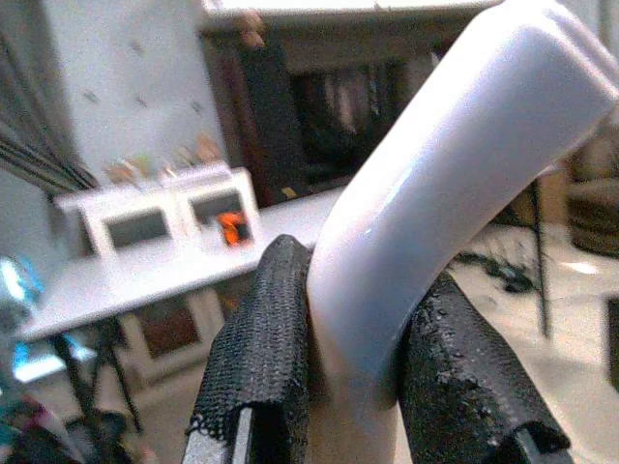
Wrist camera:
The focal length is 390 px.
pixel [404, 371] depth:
73 mm
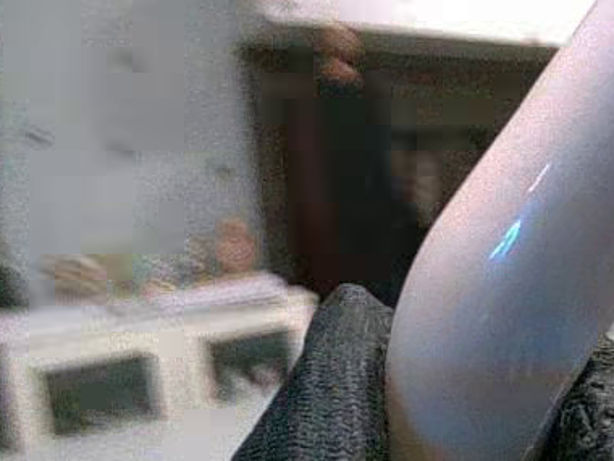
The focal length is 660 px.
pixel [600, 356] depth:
71 mm
